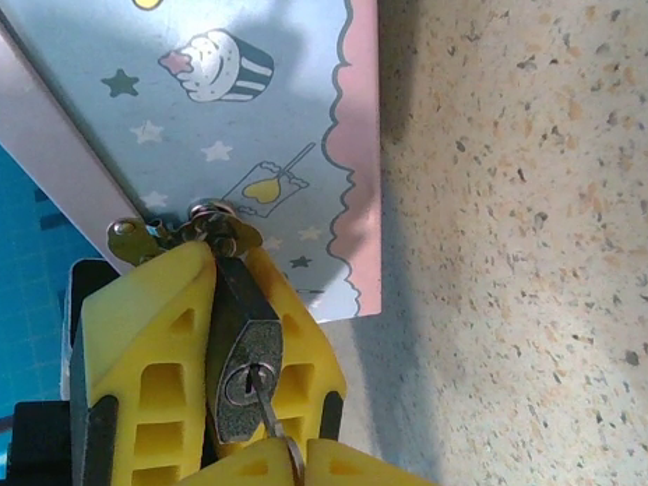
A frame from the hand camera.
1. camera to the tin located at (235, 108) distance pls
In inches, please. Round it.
Its depth is about 5 inches.
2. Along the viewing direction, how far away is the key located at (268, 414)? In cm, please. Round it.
Approximately 11 centimetres.
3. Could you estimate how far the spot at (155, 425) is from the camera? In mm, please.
The camera is 116 millimetres from the spot at (155, 425).
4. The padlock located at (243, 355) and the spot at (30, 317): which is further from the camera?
The spot at (30, 317) lies farther out.
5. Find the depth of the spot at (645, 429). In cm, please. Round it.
Its depth is about 11 centimetres.
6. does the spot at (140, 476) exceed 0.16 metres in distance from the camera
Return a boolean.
False
